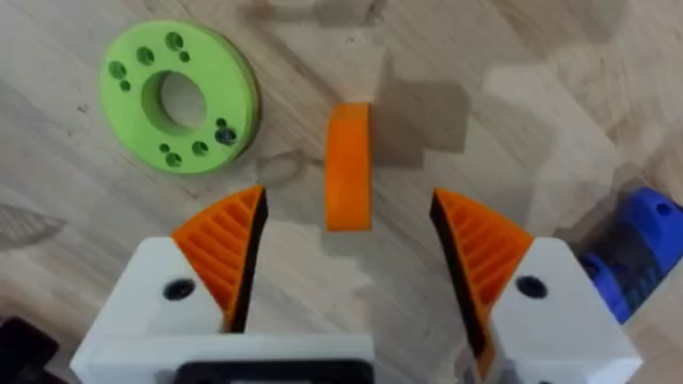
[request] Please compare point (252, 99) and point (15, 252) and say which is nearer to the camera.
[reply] Point (252, 99)
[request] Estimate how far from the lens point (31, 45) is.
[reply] 0.235 m
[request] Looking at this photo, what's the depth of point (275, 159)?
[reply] 0.256 m
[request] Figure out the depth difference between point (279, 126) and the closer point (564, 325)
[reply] 0.156 m
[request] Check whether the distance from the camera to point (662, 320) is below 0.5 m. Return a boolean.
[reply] True
